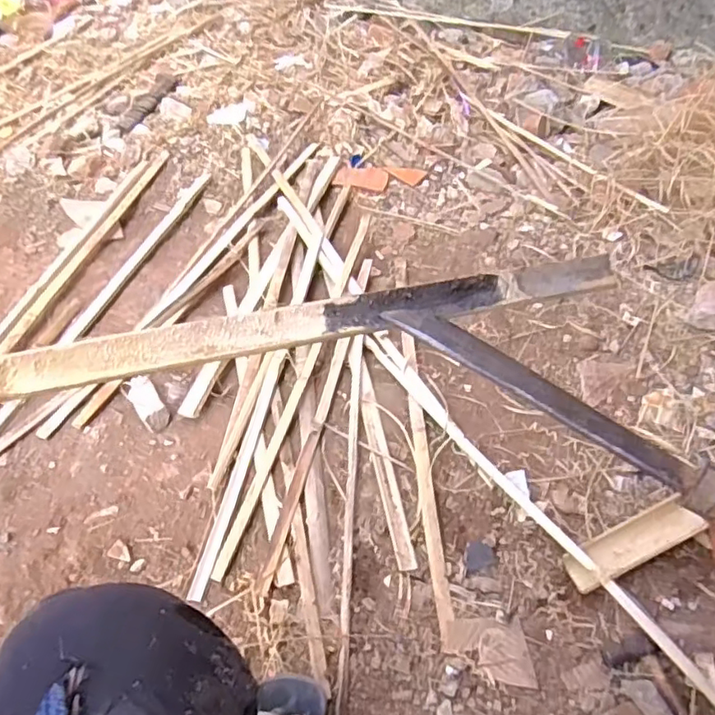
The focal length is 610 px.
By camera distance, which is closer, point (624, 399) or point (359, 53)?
point (624, 399)

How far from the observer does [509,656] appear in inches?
29.44

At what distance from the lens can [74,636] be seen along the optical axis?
0.365m

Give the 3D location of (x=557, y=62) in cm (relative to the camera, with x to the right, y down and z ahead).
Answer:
(56.7, -83.4, 173.0)

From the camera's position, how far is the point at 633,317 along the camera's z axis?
111.9 centimetres

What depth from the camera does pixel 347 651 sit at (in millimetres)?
751

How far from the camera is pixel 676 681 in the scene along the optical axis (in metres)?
0.725

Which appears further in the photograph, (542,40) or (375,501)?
(542,40)

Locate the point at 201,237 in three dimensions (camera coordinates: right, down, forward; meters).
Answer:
(-0.334, -0.258, 1.310)

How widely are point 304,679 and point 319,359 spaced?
498 millimetres

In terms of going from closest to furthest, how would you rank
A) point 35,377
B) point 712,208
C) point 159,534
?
point 35,377 < point 159,534 < point 712,208

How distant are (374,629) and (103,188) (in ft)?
3.772

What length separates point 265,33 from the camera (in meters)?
1.804

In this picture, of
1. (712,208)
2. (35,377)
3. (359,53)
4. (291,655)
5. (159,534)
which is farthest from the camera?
(359,53)

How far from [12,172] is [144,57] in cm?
58.5

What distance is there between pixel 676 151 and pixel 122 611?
4.429ft

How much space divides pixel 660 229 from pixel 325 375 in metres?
0.754

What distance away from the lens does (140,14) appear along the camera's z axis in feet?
6.692

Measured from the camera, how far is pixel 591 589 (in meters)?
0.780

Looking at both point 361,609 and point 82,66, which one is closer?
point 361,609

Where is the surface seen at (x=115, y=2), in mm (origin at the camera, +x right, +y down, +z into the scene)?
(-839, -1230, 2117)

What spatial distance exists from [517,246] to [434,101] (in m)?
0.487

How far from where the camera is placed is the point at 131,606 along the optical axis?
0.382 m
